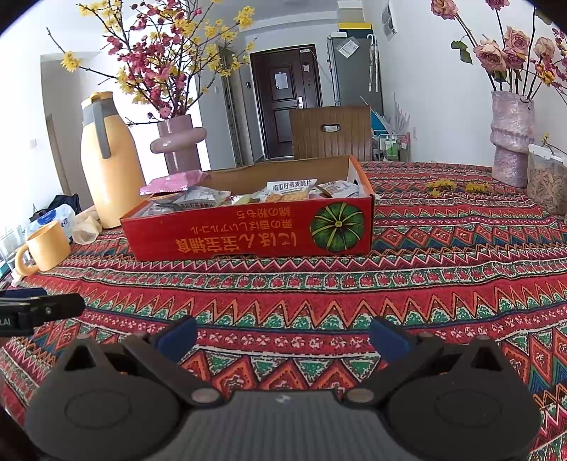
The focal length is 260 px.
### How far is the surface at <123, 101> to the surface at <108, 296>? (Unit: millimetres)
3474

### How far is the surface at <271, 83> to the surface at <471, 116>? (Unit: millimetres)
4180

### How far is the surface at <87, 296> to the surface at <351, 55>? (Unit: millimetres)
3224

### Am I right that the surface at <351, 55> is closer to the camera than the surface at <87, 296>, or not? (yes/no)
no

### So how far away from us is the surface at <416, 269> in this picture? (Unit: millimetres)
253

